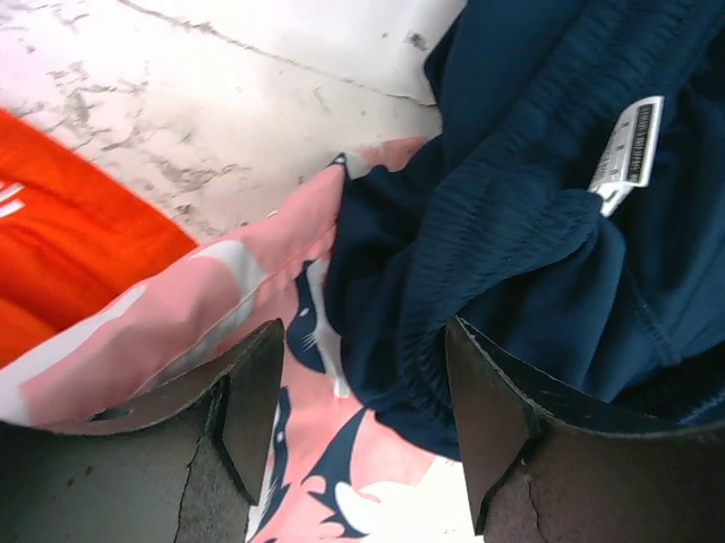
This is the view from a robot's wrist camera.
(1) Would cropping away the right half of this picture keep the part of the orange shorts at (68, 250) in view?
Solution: Yes.
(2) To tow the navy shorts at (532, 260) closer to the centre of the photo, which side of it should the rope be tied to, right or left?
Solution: Left.
